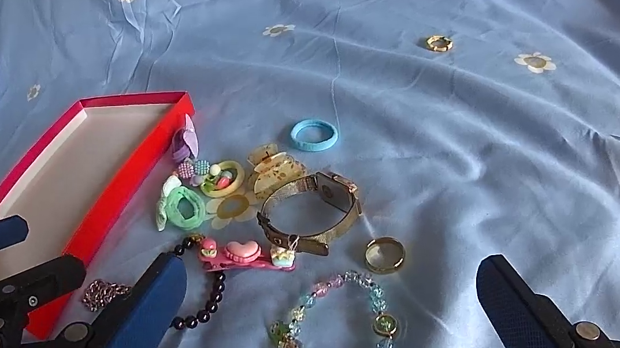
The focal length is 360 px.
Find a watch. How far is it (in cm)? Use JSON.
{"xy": [334, 189], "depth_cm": 23.0}
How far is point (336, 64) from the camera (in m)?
0.365
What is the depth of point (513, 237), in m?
0.179
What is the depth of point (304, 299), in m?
0.180
